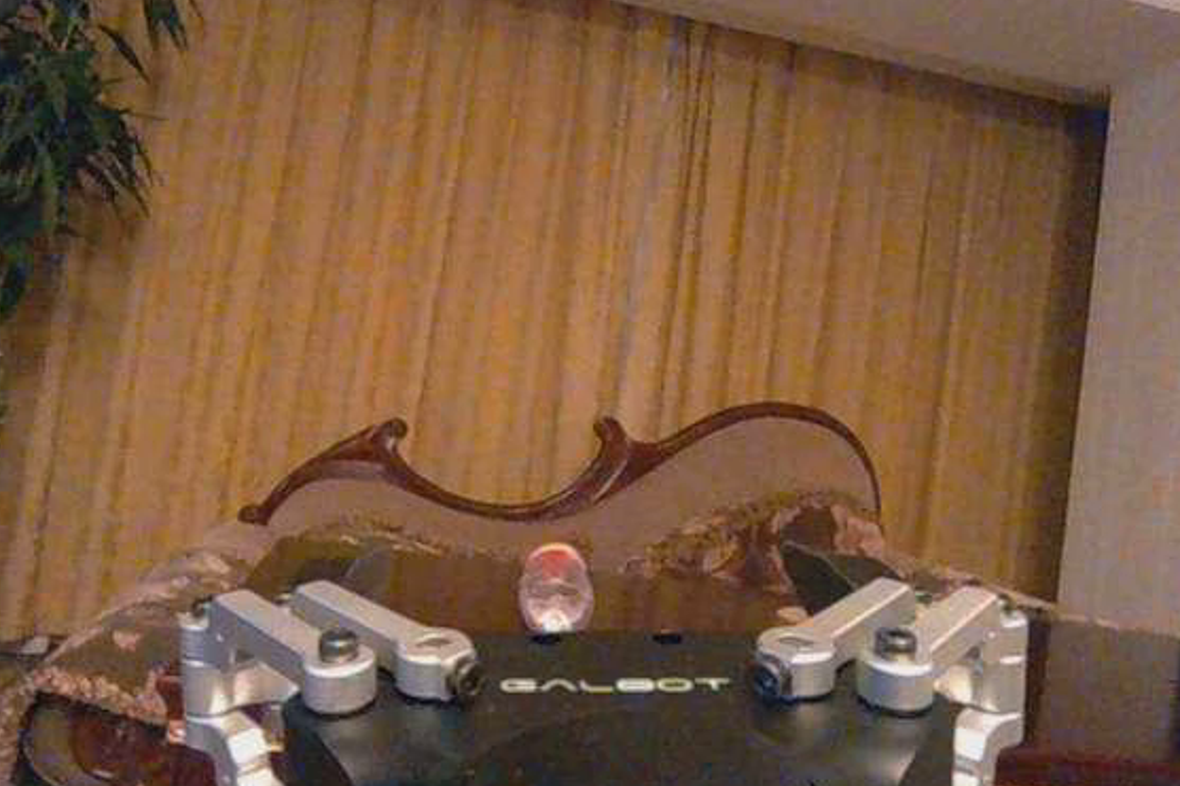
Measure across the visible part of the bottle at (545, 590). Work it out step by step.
Physical size ≈ 7.0 cm
Edges: (517, 590), (594, 590)
Apparent size = 594 - 517 = 77 px
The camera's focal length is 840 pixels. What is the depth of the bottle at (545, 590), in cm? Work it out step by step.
Depth = focal length * physical size / apparent size = 840 * 7.0 / 77 = 76.4 cm
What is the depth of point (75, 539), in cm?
247.7
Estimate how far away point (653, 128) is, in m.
2.805
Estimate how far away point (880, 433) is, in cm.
292.4
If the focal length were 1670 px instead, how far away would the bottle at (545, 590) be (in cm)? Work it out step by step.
Depth = focal length * physical size / apparent size = 1670 * 7.0 / 77 = 151.8 cm
